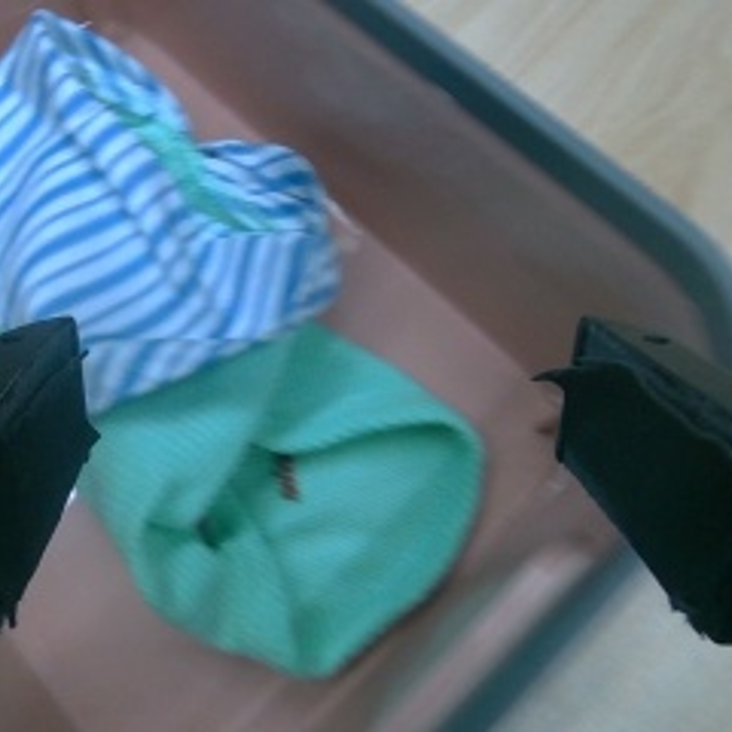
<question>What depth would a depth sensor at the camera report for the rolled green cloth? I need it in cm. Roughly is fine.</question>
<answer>20 cm</answer>
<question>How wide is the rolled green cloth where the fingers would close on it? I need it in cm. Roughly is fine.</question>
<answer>10 cm</answer>
